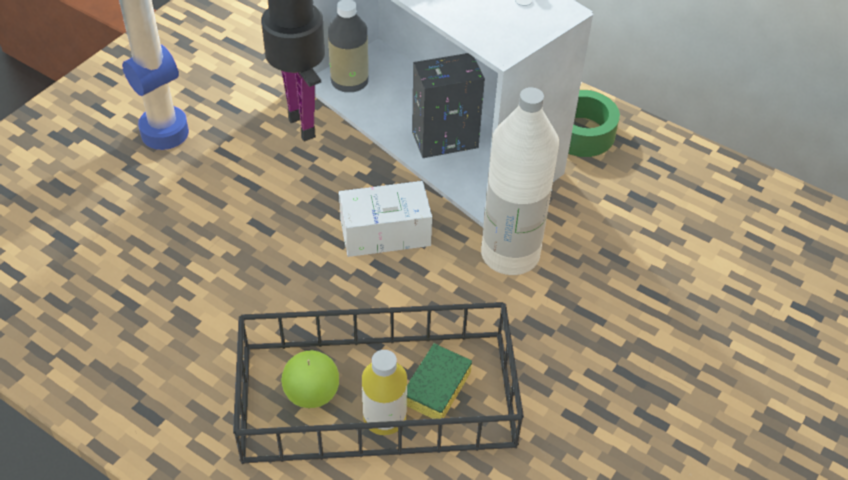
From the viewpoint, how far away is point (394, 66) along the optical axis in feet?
5.92

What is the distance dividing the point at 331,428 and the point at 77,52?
1.76 m

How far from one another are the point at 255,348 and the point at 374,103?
51.7cm

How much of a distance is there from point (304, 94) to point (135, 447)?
507 mm

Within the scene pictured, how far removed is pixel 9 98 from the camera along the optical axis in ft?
9.21

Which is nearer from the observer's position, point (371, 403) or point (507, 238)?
point (371, 403)

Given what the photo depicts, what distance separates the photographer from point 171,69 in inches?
62.23

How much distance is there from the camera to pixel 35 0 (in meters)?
2.63

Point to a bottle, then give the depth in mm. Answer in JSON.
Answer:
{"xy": [348, 49], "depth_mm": 1687}

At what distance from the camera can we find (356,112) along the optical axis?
172.7cm

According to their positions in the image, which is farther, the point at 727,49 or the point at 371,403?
the point at 727,49

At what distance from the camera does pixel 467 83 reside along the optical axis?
1563mm

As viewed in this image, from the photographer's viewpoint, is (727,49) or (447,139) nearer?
(447,139)

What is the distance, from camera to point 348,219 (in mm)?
1497

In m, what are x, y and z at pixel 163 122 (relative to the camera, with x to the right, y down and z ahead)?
(-0.413, -0.186, 1.645)

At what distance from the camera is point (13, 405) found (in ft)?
4.54

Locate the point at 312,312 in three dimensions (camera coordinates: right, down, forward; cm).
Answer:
(-14.8, 9.6, 137.5)

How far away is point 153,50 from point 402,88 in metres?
0.43
